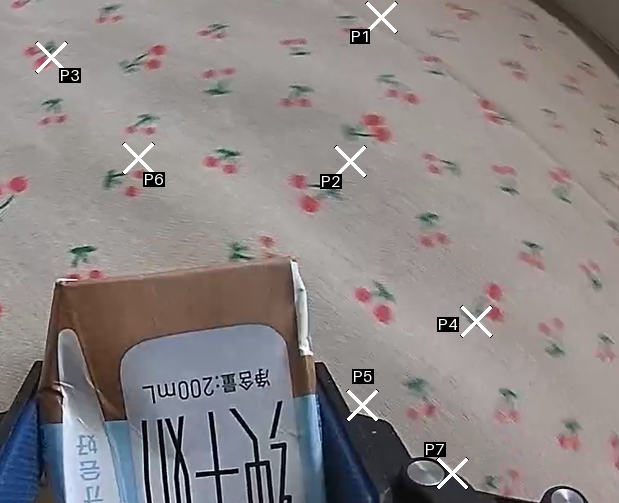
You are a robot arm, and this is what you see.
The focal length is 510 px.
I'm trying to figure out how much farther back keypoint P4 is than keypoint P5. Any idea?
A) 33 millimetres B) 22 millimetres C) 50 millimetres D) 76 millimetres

B)

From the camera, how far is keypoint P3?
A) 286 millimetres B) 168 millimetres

B)

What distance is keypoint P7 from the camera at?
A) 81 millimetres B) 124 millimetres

A)

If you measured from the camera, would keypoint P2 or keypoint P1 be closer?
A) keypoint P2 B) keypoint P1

A)

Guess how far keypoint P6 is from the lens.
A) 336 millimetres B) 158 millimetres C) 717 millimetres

B)

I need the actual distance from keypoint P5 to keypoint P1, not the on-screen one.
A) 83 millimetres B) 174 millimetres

B)

